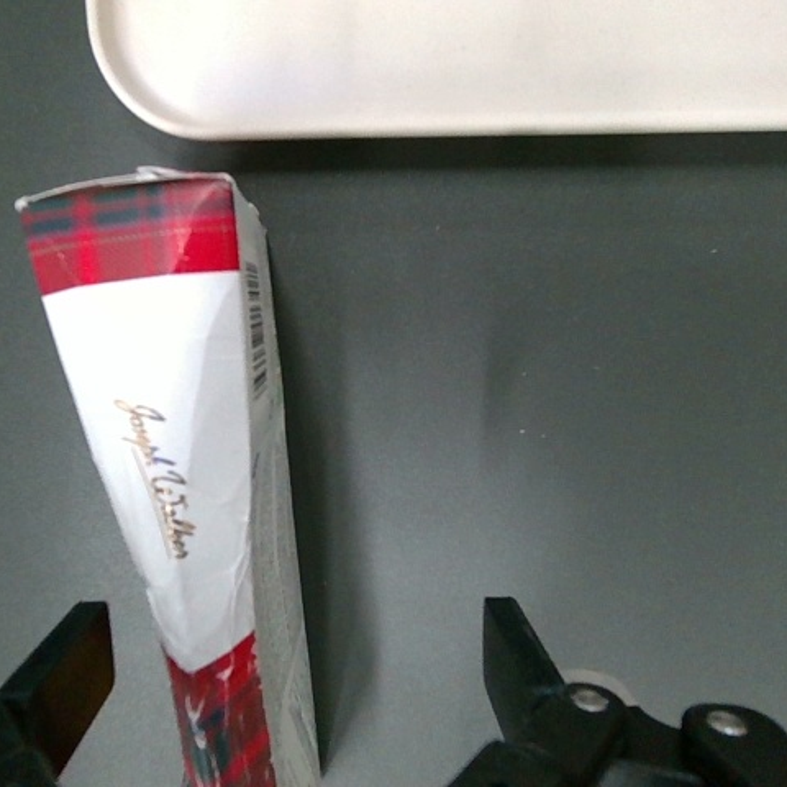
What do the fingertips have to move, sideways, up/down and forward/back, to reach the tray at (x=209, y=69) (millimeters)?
Left 30mm; up 151mm; forward 67mm

